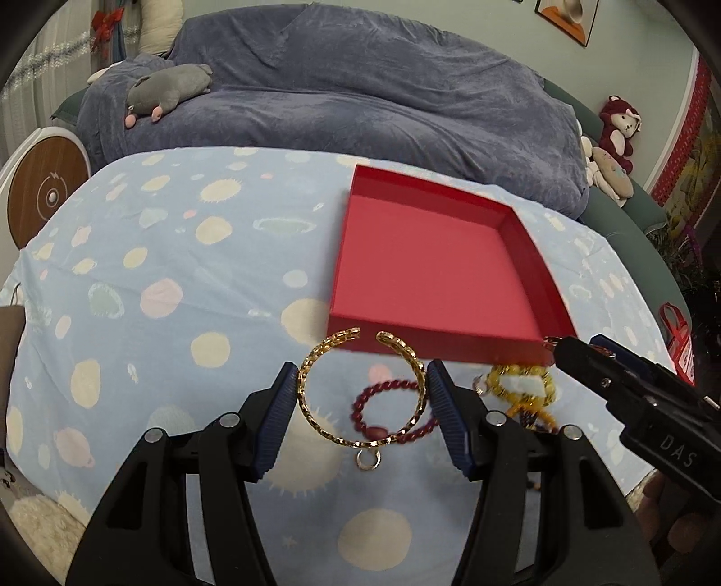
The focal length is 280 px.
Tell me how far into the scene point [331, 436] sits, measured from the camera. Maybe 130 millimeters.
Identify the one closer to the camera: point [189, 252] or point [201, 143]. Point [189, 252], I think.
Distance from point [189, 252] to point [456, 185]? Around 448 millimeters.
what is distance between point [201, 143] and point [301, 518] Close to 994 millimeters.
What's the distance from my viewpoint to point [463, 379]? Around 222 millimeters.
I need to know which of point [301, 518] and point [456, 185] is farther from the camera. Point [456, 185] is more distant.
